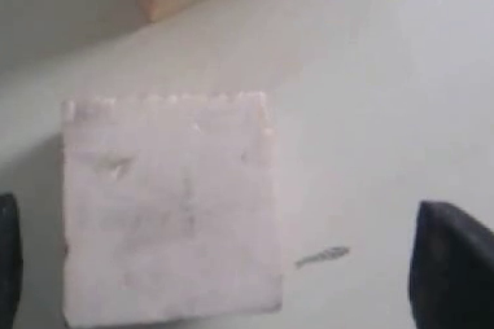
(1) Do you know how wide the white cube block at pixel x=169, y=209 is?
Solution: 37mm or so.
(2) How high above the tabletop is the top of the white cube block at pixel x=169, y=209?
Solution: Its top is 40mm up.
